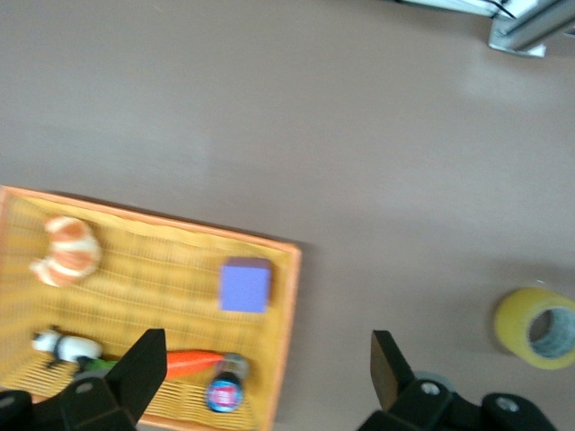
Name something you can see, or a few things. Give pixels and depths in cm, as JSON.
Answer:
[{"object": "croissant", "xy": [65, 250], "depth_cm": 45.5}, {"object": "toy panda", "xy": [65, 347], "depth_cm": 48.8}]

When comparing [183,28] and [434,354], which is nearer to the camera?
[183,28]

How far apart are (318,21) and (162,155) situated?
29.6cm

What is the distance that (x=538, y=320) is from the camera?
1.762 feet

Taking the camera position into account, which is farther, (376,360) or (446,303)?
(446,303)

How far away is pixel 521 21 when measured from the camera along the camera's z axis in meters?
0.463

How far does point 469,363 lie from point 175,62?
0.636m

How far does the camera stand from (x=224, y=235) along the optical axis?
1.483ft

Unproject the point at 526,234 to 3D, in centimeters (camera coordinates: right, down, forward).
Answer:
(36.3, 2.4, 53.2)

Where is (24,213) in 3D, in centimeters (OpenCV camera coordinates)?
(-35.9, -0.8, 46.6)

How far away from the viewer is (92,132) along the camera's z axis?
495mm

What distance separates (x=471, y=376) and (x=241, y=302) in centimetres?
39.0

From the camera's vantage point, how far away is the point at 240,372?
1.623ft

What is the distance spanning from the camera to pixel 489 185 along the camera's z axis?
52.3 cm

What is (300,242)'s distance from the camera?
0.519 meters

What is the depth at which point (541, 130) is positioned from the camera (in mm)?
519

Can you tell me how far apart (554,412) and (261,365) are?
1.576 ft
